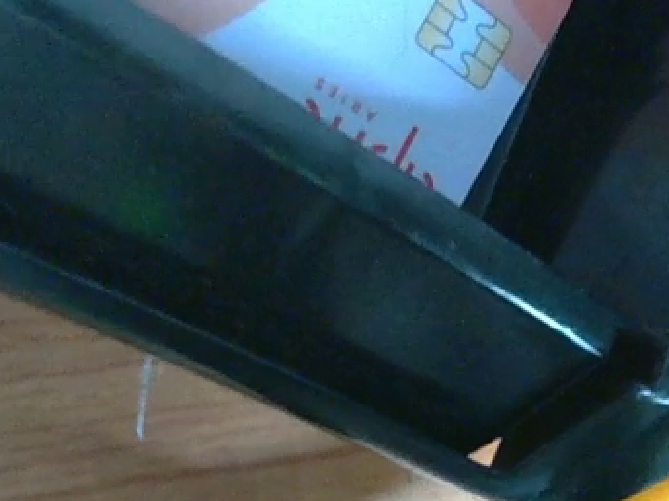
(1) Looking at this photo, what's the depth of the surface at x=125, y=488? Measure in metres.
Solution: The depth is 0.093 metres.
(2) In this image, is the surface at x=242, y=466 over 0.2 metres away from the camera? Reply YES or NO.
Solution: NO
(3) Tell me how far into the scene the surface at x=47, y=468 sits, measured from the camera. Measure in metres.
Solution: 0.090 metres.
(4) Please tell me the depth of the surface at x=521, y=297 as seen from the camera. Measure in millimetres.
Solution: The camera is 60 millimetres from the surface at x=521, y=297.
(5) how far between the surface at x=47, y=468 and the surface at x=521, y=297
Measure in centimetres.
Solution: roughly 6.1 centimetres
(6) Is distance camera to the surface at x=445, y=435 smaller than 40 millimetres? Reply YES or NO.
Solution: NO
